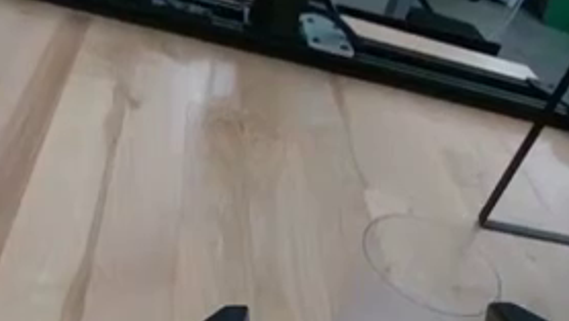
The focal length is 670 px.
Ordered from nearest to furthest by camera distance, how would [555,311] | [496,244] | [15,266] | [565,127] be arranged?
[15,266], [555,311], [496,244], [565,127]

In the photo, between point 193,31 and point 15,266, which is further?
point 193,31

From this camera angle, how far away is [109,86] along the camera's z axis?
532 millimetres

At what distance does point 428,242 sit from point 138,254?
0.165 metres

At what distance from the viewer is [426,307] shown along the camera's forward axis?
0.939ft

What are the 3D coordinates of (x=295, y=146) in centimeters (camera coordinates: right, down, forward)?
(1.0, -1.1, 54.1)

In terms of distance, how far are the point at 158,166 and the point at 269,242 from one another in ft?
0.318

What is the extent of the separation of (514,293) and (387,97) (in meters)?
0.280

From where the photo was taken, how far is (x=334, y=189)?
505mm

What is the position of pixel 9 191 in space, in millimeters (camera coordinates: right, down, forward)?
(-163, 19, 395)

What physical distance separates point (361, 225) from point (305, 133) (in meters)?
0.120

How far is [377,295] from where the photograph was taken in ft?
0.985

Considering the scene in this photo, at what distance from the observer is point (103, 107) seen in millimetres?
505

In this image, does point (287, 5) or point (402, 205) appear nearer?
point (402, 205)

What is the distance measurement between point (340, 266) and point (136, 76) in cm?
25.0

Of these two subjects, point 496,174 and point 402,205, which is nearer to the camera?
point 402,205

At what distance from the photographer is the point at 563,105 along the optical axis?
2.484 ft

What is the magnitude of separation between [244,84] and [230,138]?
0.329 ft

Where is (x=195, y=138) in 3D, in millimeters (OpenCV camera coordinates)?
(-67, -16, 506)

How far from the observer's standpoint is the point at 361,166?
0.544m

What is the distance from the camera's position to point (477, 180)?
0.585 meters

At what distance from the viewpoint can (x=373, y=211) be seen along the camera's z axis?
0.493m

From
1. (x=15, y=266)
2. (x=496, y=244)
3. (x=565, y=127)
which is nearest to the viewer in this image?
(x=15, y=266)
